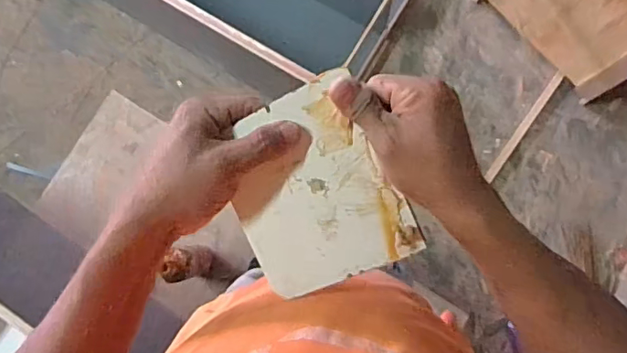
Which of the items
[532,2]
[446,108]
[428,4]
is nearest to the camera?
[446,108]

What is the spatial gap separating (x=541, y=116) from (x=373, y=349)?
7.366ft

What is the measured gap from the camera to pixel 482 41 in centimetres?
237.8

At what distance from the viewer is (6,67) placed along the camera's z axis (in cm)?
242.3

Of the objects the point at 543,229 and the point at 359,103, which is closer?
the point at 359,103

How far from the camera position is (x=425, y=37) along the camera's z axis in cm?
244.3

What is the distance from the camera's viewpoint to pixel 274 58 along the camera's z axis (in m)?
1.724

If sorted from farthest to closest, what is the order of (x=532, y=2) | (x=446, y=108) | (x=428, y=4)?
1. (x=428, y=4)
2. (x=532, y=2)
3. (x=446, y=108)

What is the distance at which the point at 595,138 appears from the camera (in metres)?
2.370

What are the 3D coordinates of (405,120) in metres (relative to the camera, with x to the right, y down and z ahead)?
(0.063, -0.039, 0.363)

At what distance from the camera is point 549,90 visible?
2.303m

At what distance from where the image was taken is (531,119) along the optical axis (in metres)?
2.325

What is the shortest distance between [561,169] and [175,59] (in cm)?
179.8

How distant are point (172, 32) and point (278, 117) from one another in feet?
7.406

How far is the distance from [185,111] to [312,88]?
92mm

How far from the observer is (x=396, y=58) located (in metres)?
2.465

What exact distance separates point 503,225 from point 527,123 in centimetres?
213.0

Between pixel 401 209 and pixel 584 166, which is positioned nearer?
pixel 401 209

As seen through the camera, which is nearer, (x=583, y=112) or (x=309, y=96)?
(x=309, y=96)

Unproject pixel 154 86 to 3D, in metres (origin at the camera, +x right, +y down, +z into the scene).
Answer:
(-0.700, -0.398, 2.339)

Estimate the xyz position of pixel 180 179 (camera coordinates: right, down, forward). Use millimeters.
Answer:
(-91, 2, 361)

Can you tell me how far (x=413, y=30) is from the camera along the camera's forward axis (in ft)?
8.035

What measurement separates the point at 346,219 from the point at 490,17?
7.331ft
